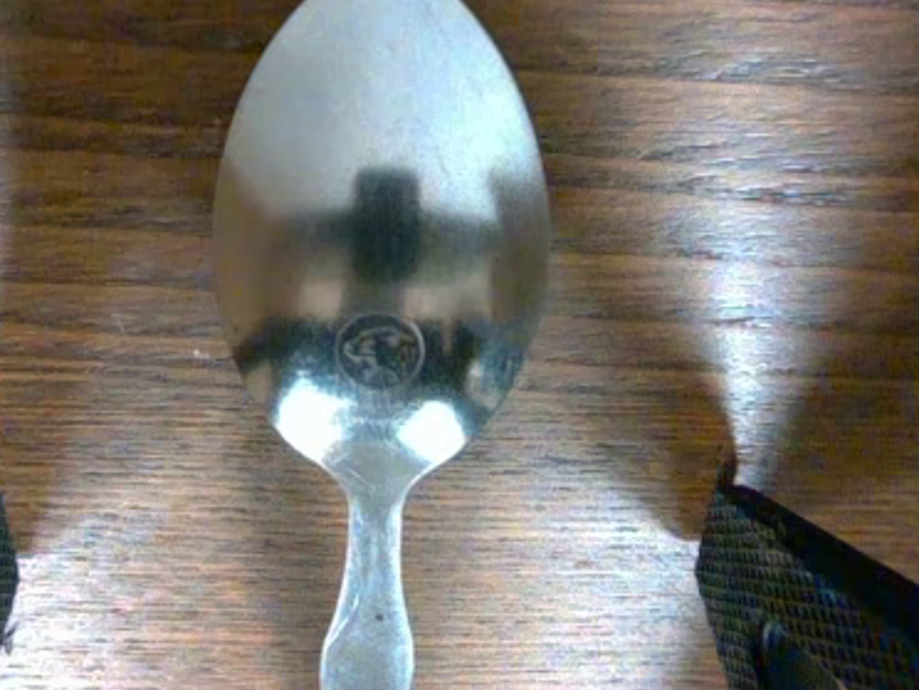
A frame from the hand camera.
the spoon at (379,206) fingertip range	4.7 centimetres
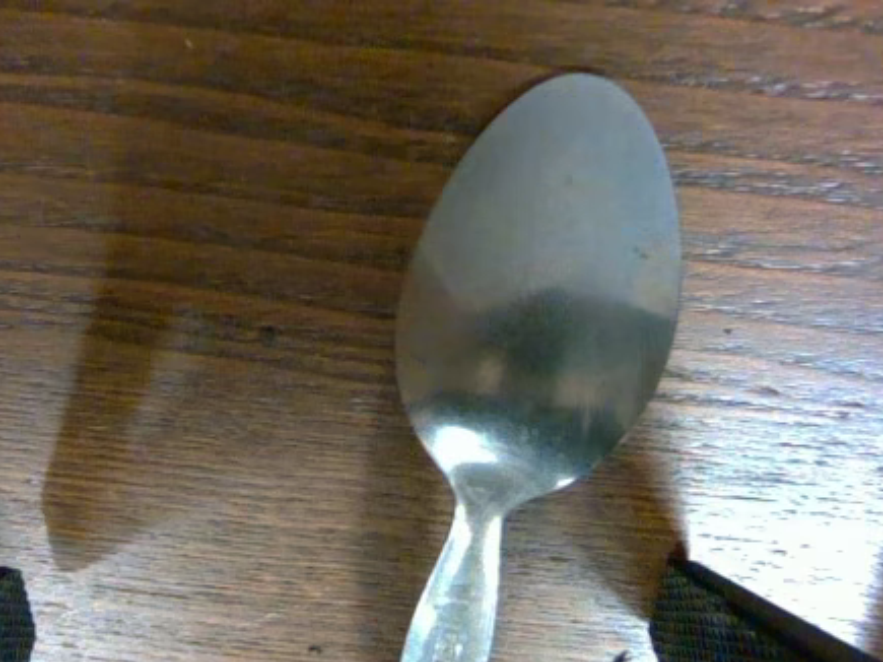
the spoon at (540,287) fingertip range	5.3 centimetres
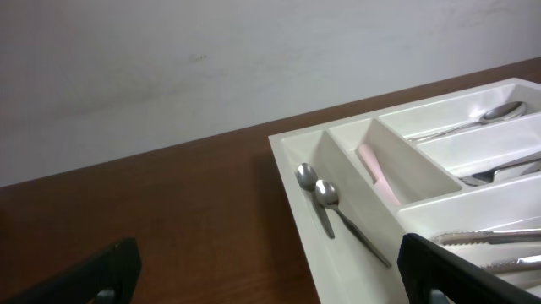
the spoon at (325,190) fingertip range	26.8 centimetres
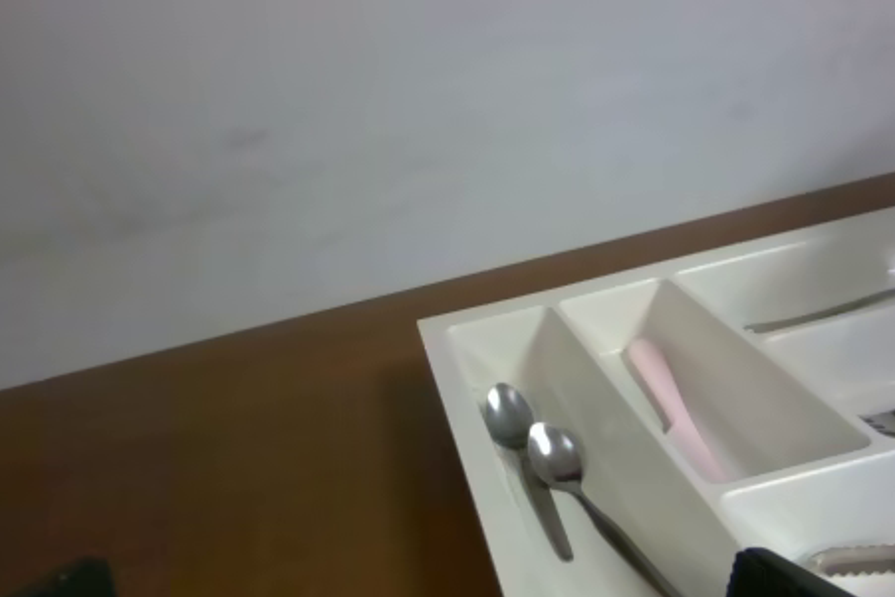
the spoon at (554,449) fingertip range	26.9 centimetres
